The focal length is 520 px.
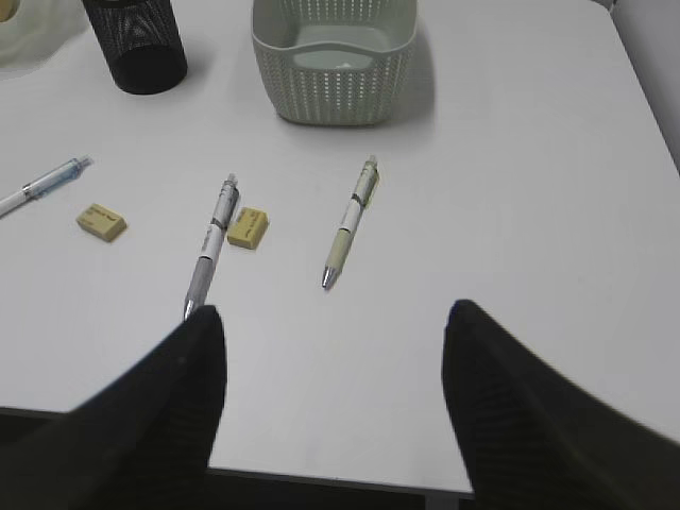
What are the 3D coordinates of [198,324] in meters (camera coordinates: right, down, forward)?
(-0.029, 0.018, 0.106)

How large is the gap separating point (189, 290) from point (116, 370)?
0.233ft

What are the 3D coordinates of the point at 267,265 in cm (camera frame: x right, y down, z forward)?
(-5.9, 2.3, 40.7)

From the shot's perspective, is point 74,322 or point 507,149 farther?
point 507,149

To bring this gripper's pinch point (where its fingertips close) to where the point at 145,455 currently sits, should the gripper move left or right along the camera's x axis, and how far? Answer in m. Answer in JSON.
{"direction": "left", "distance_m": 0.027}

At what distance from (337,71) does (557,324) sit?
266mm

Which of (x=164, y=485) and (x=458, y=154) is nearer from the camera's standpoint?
(x=164, y=485)

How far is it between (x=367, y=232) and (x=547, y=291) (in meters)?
0.145

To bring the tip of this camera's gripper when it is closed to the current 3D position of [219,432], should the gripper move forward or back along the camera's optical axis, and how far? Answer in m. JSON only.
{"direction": "forward", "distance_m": 0.209}

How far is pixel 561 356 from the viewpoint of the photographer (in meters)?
0.362

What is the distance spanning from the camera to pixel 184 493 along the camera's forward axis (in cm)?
9.3

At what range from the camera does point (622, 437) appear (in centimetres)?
7.0

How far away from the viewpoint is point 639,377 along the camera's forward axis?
1.161 ft

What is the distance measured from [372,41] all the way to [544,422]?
0.574m

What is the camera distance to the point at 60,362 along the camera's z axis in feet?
1.178

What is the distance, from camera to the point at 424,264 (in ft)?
1.339

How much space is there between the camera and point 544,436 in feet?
0.233

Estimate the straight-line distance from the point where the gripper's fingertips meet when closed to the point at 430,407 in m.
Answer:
0.242

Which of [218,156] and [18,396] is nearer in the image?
[18,396]

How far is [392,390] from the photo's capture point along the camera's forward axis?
346 millimetres

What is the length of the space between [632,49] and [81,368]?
25.09 inches

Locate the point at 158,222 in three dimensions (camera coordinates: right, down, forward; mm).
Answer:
(-152, -11, 433)

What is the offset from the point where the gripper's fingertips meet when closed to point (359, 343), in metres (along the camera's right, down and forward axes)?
(0.013, 0.051, 0.246)

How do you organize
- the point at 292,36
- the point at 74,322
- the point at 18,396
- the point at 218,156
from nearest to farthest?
the point at 18,396, the point at 74,322, the point at 218,156, the point at 292,36

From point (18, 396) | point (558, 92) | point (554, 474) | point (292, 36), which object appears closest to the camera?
point (554, 474)

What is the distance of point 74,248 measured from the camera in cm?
41.7
